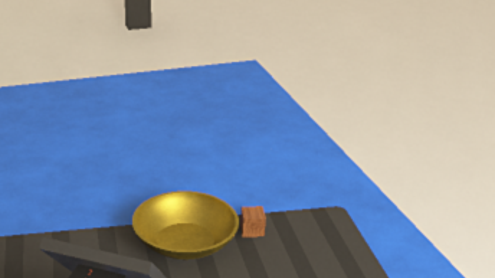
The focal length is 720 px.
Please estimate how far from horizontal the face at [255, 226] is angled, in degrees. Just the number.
89

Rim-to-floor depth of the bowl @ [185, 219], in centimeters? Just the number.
3.2

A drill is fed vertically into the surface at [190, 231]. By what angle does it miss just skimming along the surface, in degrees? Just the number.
89

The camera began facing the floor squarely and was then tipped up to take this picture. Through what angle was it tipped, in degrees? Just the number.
62

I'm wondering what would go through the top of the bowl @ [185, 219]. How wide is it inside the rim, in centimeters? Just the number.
12.7

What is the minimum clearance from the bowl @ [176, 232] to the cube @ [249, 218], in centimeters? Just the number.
0.9

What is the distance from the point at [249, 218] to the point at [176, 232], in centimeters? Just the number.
9.8

